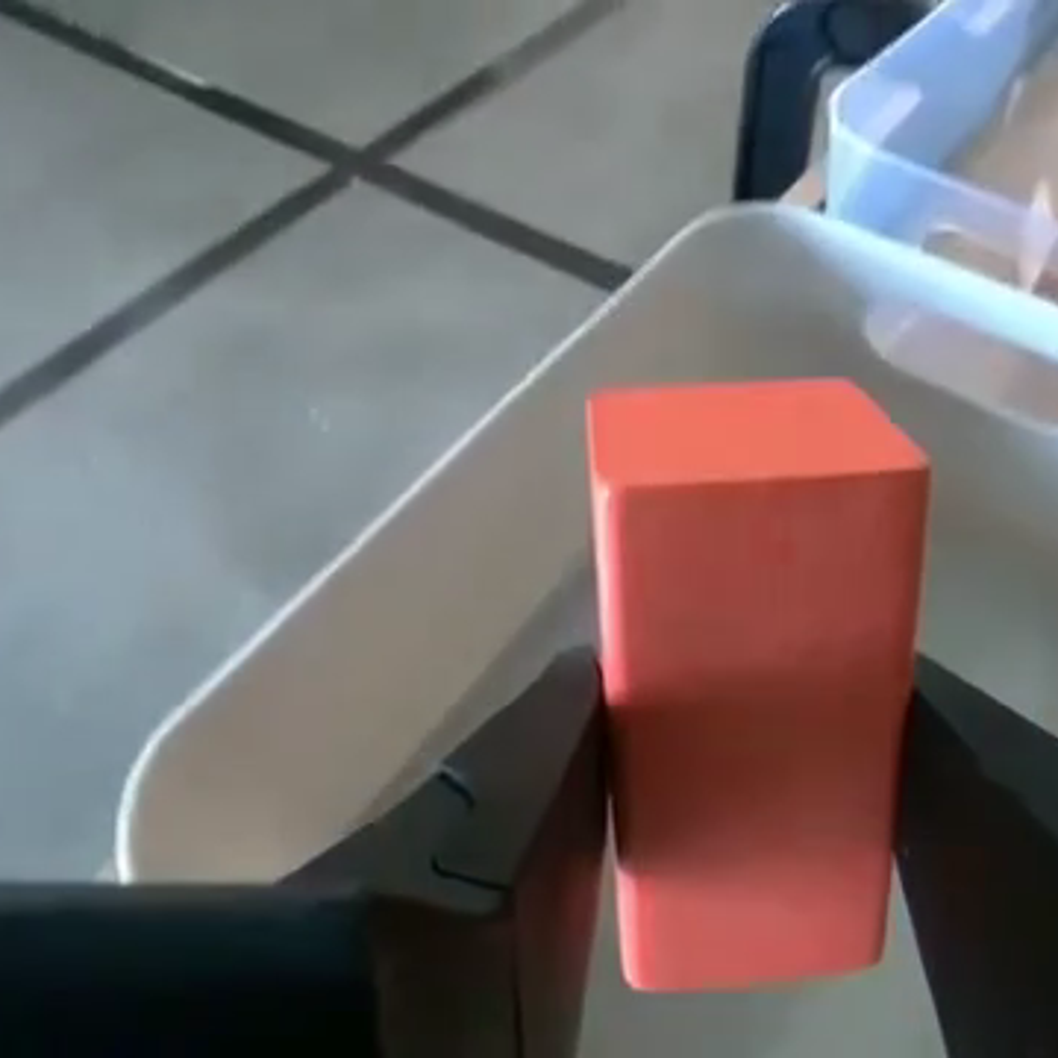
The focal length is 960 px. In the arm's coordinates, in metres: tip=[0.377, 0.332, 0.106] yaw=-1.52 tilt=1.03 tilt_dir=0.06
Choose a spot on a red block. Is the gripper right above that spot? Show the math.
Red block: pixel (759, 662)
Where the gripper would land: (750, 704)
Offset right in the picture ≈ 0.000 m
Offset up in the picture ≈ -0.007 m, after correcting for the viewing angle (in raw pixels, the point is above the landing spot)
Picture right, in the arm's axes = (cos(yaw), sin(yaw)) = (cos(-1.52), sin(-1.52)) = (0.051, -0.999)
Picture up, in the arm's axes = (-sin(yaw), cos(yaw)) = (0.999, 0.051)
Move = offset right × picture right + offset up × picture up = 0.000 × (0.051, -0.999) + (-0.007) × (0.999, 0.051) = (-0.007, 0.000) m
Goal = tip + move = (0.377, 0.332) + (-0.007, 0.000) = (0.370, 0.332) m
Length of the move = √((-0.007)² + 0.000²) = 0.007 m
Lined up (within 0.02 m)? 0.007 < 0.02, so yes
